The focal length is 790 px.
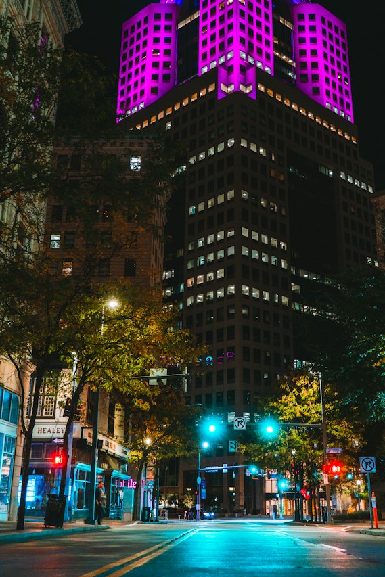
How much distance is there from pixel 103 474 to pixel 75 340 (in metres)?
34.1

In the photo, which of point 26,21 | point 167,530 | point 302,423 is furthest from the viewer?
point 302,423

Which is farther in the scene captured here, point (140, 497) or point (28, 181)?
point (140, 497)

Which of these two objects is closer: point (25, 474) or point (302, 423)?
point (25, 474)

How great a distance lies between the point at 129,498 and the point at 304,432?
2646 centimetres

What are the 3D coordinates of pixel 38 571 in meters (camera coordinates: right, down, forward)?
(-2.22, 4.06, 11.97)

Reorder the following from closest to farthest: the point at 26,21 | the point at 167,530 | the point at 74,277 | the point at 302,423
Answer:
the point at 74,277 → the point at 167,530 → the point at 26,21 → the point at 302,423

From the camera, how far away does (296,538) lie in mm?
25621

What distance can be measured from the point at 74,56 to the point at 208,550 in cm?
1447

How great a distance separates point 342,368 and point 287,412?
105ft

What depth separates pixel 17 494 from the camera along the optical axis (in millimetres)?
45087

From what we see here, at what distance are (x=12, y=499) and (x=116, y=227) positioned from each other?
21.9m

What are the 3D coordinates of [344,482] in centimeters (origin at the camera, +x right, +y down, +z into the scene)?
(1371, 1741, 7241)

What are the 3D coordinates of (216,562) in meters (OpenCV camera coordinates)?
(0.41, 4.42, 13.26)

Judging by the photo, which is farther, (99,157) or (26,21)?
(26,21)

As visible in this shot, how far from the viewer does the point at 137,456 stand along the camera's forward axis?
6207 cm

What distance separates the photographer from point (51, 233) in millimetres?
68229

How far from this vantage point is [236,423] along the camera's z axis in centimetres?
5876

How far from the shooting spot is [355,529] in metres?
36.5

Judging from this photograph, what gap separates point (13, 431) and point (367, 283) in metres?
24.6

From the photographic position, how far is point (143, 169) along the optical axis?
977 inches

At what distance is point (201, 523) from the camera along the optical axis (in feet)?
178

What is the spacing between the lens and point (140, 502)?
6135 cm
